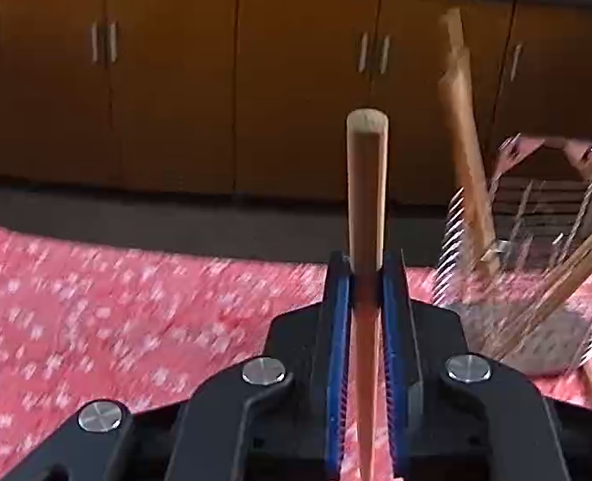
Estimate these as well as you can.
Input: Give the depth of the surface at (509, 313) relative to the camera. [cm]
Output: Its depth is about 35.3 centimeters.
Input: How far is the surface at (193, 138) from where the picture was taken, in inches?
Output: 61.1 inches or so.
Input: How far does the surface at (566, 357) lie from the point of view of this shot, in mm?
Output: Around 377 millimeters.
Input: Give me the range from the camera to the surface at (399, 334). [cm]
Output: Roughly 9.4 centimeters.
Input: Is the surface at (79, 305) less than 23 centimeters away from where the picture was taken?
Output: No.
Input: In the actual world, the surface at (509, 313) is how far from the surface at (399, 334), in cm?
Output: It's about 29.2 centimeters.
